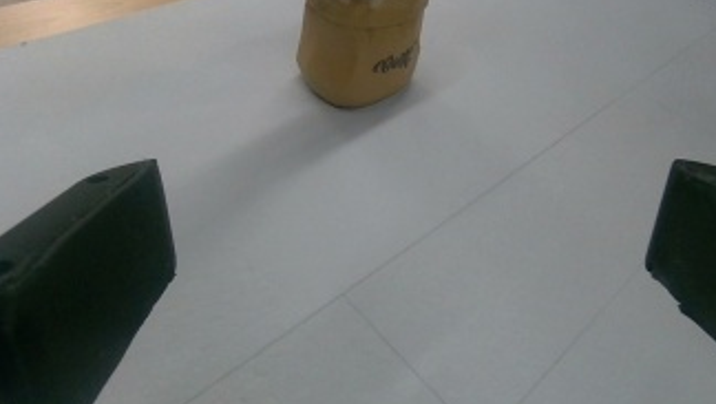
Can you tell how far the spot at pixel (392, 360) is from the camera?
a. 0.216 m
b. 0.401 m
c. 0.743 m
a
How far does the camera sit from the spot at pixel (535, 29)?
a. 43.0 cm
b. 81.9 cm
a
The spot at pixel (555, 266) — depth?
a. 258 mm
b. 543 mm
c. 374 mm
a
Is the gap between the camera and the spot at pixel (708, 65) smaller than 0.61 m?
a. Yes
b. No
a
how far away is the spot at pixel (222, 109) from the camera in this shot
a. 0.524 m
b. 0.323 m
b
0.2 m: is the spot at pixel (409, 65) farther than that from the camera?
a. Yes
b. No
a
